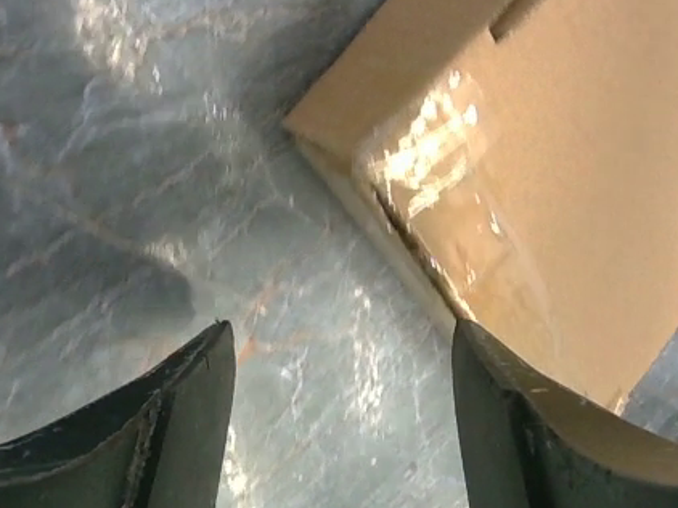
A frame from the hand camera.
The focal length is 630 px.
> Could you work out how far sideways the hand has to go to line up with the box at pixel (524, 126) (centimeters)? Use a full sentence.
The TCP must translate sideways to align with the box at pixel (524, 126), by 4.3cm right.
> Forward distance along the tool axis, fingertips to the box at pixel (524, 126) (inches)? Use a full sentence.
Counting only the direction the gripper points, the box at pixel (524, 126) is ahead of the jaw tips by 1.4in.
